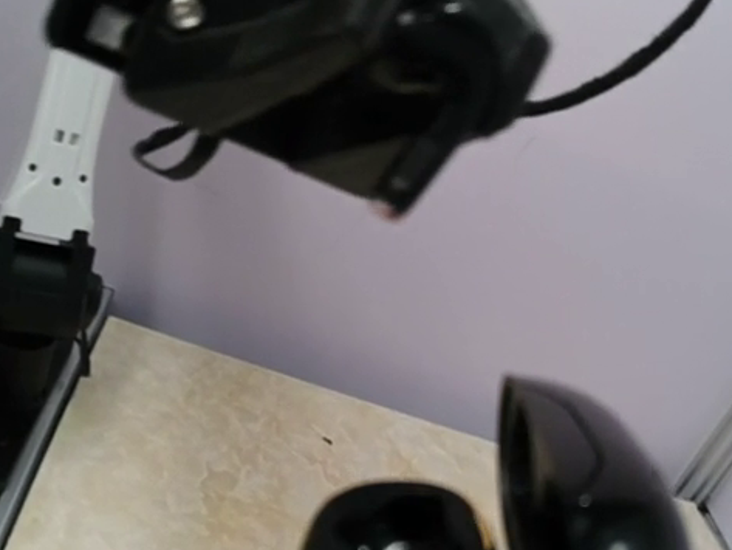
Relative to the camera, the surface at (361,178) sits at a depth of 151 mm.
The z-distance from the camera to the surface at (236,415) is 687 mm.
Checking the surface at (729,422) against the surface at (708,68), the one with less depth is the surface at (708,68).
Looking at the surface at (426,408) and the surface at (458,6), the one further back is the surface at (426,408).
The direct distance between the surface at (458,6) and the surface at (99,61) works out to 99 mm.
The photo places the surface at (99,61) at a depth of 168 mm.
